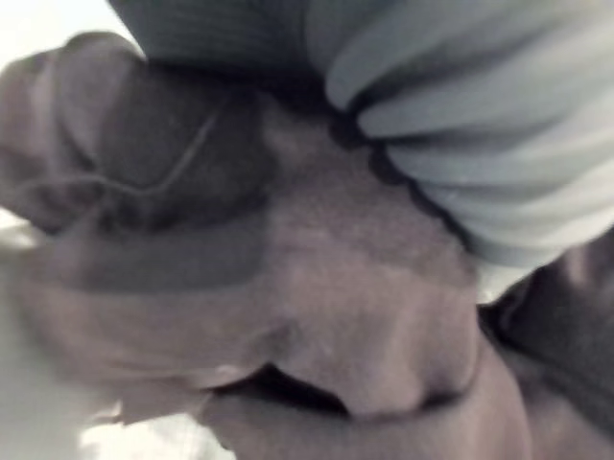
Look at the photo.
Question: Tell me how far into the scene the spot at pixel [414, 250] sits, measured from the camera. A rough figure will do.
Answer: About 68 mm.

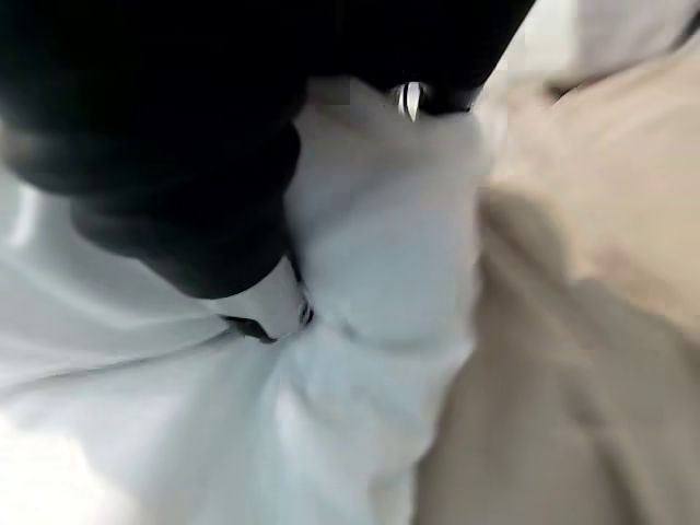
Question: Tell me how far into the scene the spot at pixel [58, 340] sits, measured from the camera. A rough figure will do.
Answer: About 117 mm.

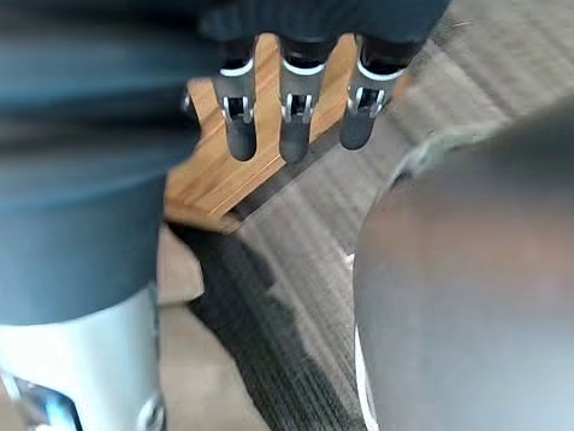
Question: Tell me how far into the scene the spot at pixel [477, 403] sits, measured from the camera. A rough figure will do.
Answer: About 82 mm.

